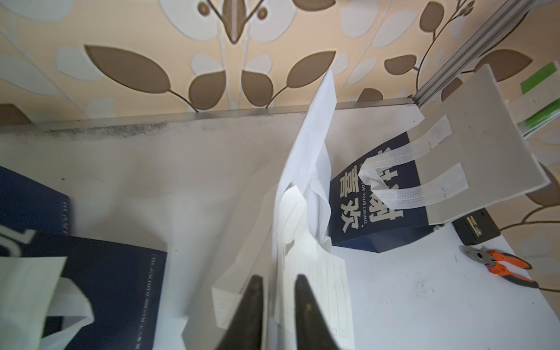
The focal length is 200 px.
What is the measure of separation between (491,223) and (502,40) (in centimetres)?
40.3

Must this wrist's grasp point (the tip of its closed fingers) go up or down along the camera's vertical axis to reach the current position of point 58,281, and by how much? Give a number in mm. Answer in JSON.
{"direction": "down", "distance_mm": 26}

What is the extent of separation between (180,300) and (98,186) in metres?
0.21

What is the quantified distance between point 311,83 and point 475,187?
36.4 cm

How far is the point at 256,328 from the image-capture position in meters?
0.07

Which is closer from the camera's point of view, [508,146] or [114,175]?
[508,146]

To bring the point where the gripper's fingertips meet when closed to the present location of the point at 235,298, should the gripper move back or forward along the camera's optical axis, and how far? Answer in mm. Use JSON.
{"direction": "forward", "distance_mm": 54}

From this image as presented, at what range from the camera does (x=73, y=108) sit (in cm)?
34.6

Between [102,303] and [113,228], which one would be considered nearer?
[102,303]

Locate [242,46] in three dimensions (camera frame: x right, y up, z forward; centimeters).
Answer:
(-6.4, 20.8, 34.1)

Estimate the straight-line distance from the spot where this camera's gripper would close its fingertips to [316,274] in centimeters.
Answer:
5.4

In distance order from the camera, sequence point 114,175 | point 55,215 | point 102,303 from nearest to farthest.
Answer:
point 102,303 → point 55,215 → point 114,175

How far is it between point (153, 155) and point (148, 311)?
0.23m

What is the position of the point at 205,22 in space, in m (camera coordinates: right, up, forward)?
(-0.111, 0.215, 0.296)

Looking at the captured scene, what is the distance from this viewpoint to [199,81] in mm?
370

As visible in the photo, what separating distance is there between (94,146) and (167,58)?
0.19 m

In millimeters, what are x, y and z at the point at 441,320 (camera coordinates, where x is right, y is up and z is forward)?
(281, -236, 338)

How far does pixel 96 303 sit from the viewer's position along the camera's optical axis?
0.569 ft

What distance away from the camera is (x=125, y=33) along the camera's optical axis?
278mm

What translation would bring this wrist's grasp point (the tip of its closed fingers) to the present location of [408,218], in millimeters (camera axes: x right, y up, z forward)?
(150, 3, 132)

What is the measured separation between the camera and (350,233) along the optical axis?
0.30 m

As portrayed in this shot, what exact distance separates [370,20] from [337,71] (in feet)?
0.34

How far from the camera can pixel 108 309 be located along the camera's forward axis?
0.601 ft

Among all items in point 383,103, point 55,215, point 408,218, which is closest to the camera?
point 408,218

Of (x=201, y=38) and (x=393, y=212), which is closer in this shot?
(x=393, y=212)

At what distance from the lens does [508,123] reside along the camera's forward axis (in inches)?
6.12

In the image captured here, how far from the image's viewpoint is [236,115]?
0.43 meters
